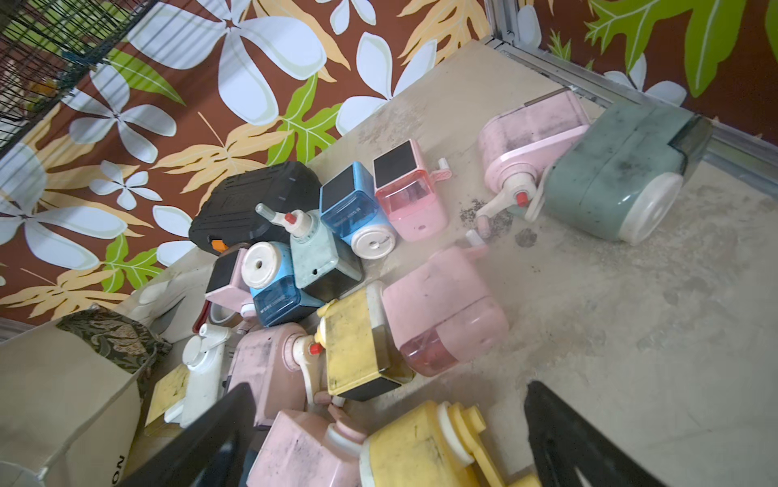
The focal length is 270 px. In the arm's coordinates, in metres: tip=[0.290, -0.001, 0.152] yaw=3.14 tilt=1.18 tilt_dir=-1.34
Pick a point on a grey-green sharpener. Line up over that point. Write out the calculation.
Grey-green sharpener: pixel (610, 181)
Spot straight below the gripper: (471, 430)
Offset right in the image ≈ 0.123 m
Offset up in the image ≈ 0.126 m
Image right, in the arm's axes = (cos(yaw), sin(yaw)) = (cos(3.14), sin(3.14)) = (-1.000, 0.002)
Image up, in the arm's axes = (-sin(yaw), cos(yaw)) = (-0.002, -1.000)
Move = offset right · image right + offset up · image up = 0.123 · (-1.000, 0.002) + 0.126 · (-0.002, -1.000) = (-0.123, -0.126) m
New position = tip + move = (0.290, -0.001) + (-0.123, -0.126) = (0.167, -0.127) m
Length of the move = √((-0.123)² + (-0.126)²) = 0.176 m
Already lined up (within 0.02 m)? 0.176 ≥ 0.02, so no
